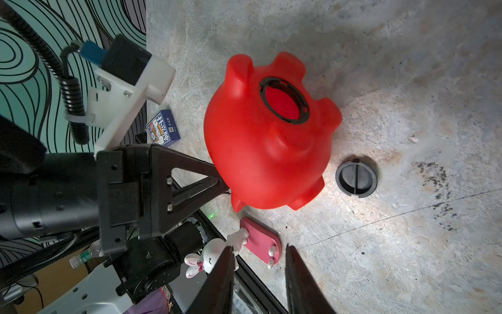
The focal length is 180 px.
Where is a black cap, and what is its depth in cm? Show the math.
Position in the image: (356, 175)
Edges: (346, 193), (366, 164)
Size in the image = sqrt((366 - 346)**2 + (193 - 164)**2) = 35 px
Actual size ~ 3.3 cm
Distance from the camera = focal length * actual size / size in the image = 180 * 3.3 / 35 = 17.0 cm
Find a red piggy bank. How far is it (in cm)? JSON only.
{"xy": [269, 129], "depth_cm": 9.7}
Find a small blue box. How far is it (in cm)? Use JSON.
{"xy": [161, 128], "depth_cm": 35.9}
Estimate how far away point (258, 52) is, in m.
0.20
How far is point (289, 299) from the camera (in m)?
0.10
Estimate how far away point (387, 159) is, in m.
0.15
